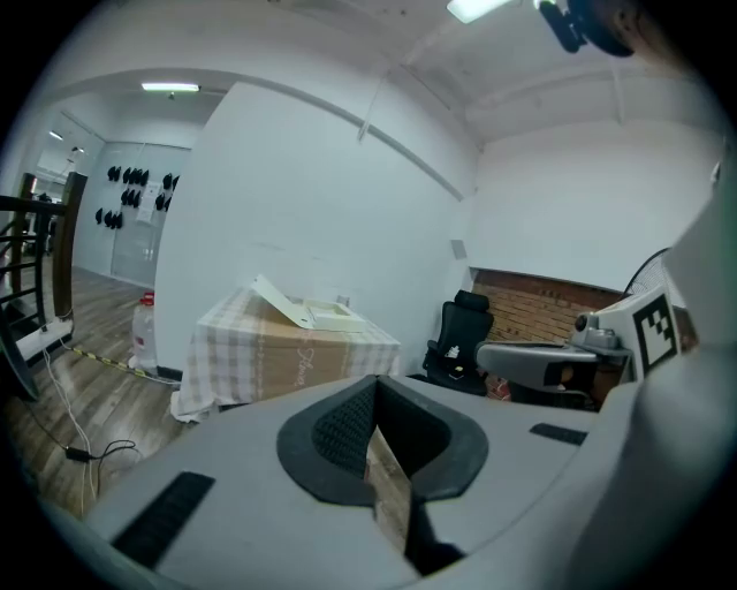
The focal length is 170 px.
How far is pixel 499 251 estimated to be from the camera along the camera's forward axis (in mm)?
1393

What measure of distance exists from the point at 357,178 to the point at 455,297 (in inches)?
54.94

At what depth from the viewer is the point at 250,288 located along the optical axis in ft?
3.131

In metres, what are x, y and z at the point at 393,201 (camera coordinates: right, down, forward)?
(0.176, -0.733, 1.282)

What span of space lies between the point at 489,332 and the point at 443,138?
201.1cm

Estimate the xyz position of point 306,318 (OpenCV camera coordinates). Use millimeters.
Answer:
(-295, 118, 765)

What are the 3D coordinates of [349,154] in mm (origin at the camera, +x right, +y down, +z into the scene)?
(-154, -987, 1043)

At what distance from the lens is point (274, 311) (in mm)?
732

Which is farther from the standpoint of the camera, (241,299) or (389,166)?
(389,166)

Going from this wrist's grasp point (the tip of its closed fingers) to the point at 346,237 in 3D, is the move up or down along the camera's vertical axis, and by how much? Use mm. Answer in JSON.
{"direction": "up", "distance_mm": 439}

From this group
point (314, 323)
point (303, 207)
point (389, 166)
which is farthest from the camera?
point (389, 166)

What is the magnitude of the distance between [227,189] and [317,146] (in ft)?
2.084

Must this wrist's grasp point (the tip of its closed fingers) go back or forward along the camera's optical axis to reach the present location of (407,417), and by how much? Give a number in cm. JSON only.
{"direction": "back", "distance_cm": 3.3}

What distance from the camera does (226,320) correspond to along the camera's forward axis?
49.2cm

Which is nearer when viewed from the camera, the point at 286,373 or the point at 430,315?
the point at 286,373

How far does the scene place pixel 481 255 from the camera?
1.534m

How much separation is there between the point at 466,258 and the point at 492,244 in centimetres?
29.3

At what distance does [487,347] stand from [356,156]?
4.632ft

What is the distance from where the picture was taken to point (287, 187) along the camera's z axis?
3.030 feet

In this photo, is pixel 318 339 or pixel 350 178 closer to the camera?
pixel 318 339

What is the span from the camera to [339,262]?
3.903 feet

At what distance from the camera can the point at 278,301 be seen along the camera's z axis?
0.667 m

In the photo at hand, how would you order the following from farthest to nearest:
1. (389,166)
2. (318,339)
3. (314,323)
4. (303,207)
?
(389,166) > (303,207) > (314,323) > (318,339)

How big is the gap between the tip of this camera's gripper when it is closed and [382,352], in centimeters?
67.7

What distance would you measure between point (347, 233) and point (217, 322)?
3.099 ft

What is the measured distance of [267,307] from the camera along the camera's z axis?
763mm

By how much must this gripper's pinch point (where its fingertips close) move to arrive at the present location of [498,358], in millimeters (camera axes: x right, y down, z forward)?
(109, 7, 24)
